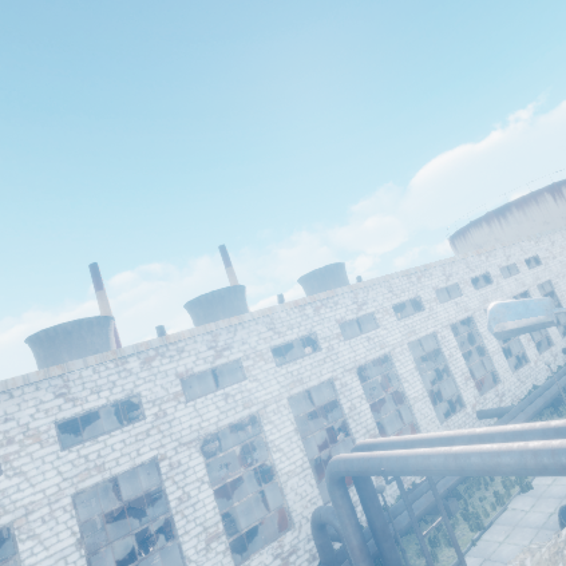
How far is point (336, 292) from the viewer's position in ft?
79.9

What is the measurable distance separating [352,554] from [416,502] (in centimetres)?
612

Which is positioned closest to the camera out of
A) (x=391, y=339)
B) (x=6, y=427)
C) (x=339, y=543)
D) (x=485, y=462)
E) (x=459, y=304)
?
(x=485, y=462)

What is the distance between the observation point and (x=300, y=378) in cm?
2181

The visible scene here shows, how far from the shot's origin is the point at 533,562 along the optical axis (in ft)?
41.4

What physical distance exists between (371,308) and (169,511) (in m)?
14.3

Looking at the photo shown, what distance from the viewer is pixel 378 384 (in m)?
46.7

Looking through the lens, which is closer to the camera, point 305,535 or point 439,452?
point 439,452

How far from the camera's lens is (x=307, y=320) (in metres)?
23.1

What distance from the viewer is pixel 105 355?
18011 millimetres

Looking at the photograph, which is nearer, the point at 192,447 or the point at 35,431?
the point at 35,431

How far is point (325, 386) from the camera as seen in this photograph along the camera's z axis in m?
66.2

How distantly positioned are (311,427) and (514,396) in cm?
3193

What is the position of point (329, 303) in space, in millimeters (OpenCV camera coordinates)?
(2786, 1153, 24204)

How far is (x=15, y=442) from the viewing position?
16.2 metres

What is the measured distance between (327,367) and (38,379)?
1251 cm

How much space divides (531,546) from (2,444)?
58.3ft

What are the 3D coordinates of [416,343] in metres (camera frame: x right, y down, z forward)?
(18.74, 8.41, 57.80)

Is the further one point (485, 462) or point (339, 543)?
point (339, 543)

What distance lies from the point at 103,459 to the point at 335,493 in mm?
8991

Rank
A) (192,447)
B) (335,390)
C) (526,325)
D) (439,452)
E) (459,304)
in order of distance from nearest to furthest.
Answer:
1. (526,325)
2. (439,452)
3. (192,447)
4. (335,390)
5. (459,304)

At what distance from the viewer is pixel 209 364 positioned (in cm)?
1998

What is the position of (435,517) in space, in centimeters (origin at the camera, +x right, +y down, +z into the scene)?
(674, 1021, 1856)
